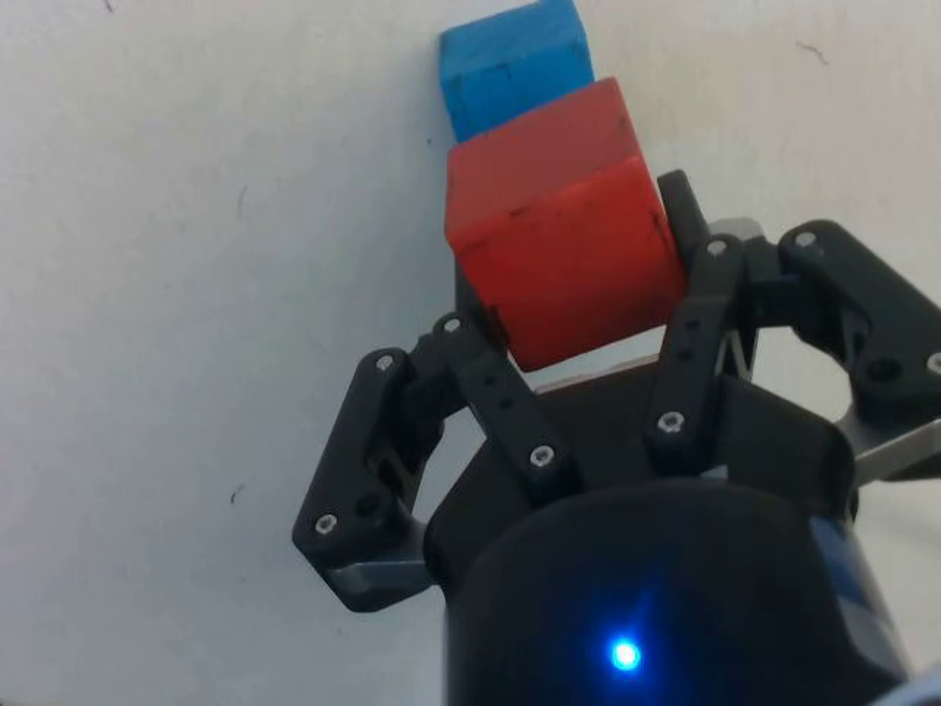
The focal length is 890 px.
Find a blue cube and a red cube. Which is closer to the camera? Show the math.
Blue cube: pixel (510, 66), depth ≈ 28.5 cm
Red cube: pixel (563, 244), depth ≈ 19.1 cm
Compare the depths: 19.1 < 28.5
Closer to the camera: red cube
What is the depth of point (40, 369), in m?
0.42
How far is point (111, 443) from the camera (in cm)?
45.2
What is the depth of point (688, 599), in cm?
10.6
